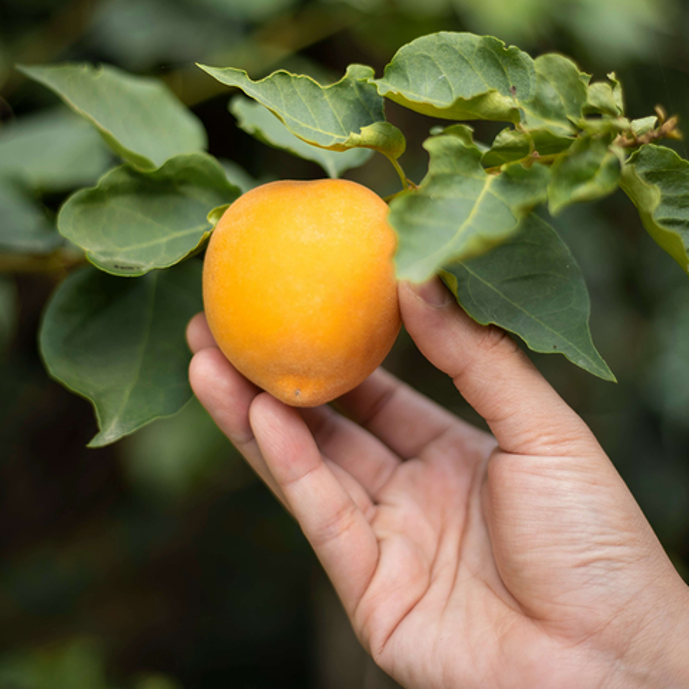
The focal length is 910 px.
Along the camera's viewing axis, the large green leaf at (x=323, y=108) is 26 cm out.
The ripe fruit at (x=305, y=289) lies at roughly 25 cm from the camera.
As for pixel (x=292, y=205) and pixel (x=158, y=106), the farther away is pixel (x=158, y=106).
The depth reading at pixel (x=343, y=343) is 26 cm.
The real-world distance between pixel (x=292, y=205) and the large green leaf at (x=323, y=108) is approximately 3 cm.
